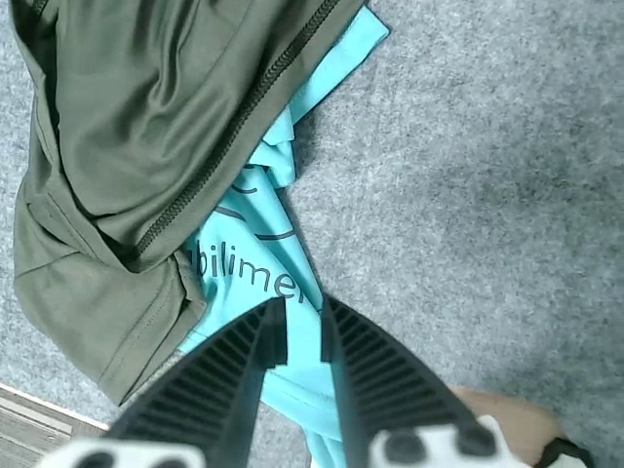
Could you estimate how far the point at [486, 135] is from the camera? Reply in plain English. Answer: Its depth is about 22.1cm.
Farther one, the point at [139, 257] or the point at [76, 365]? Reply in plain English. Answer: The point at [76, 365] is further.
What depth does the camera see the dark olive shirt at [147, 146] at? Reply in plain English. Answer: Depth: 21.9cm.
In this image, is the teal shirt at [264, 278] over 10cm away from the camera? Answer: yep
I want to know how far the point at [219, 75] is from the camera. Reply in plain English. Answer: Close to 19.9cm.
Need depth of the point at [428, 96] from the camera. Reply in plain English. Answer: It's about 22.6cm away.
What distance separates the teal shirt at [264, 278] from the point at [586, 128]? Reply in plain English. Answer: 17.3cm
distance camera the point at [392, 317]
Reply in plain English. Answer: Estimated at 23.5cm.
